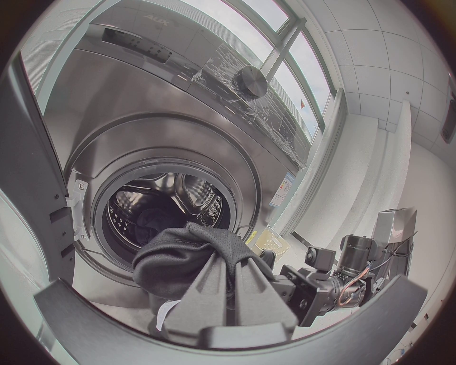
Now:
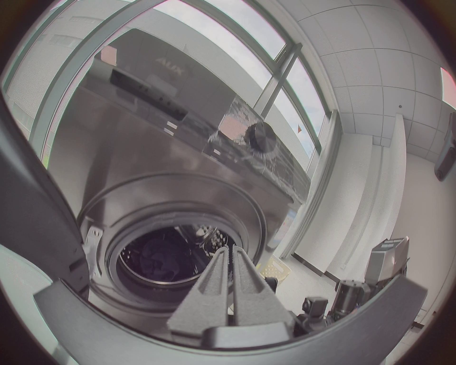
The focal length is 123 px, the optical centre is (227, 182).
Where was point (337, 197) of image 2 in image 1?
[339, 177]
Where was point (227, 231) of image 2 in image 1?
[217, 185]
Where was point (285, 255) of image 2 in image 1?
[284, 233]
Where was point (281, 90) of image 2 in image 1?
[283, 62]
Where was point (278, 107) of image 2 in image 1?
[279, 80]
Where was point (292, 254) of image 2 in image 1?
[291, 233]
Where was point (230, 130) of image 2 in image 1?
[216, 72]
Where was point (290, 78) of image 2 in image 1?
[293, 52]
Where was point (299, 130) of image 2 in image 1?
[302, 106]
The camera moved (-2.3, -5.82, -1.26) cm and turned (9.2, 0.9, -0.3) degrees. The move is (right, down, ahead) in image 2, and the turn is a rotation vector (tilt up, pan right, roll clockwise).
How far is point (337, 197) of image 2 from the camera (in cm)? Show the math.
Same point in image 1: (339, 177)
Lens distortion: too large to triangulate
Depth by eye ≈ 175.3 cm
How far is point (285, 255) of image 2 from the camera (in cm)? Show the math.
Same point in image 1: (284, 233)
Lens distortion: too large to triangulate
Depth by eye ≈ 177.0 cm
